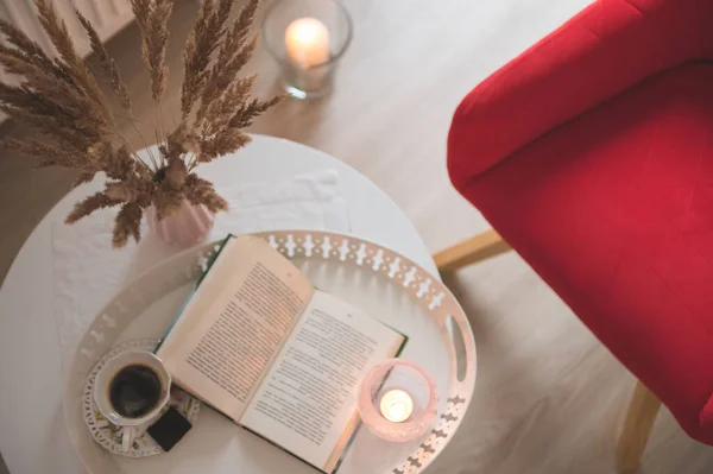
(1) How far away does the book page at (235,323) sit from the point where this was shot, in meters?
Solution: 1.239 m
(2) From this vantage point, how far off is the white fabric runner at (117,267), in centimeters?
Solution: 133.7 cm
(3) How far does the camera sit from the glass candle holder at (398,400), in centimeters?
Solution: 122.7 cm
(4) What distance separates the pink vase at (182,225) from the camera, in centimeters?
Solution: 128.5 cm
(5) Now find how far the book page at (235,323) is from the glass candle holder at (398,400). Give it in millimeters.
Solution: 210 mm
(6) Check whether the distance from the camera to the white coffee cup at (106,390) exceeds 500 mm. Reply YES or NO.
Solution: YES
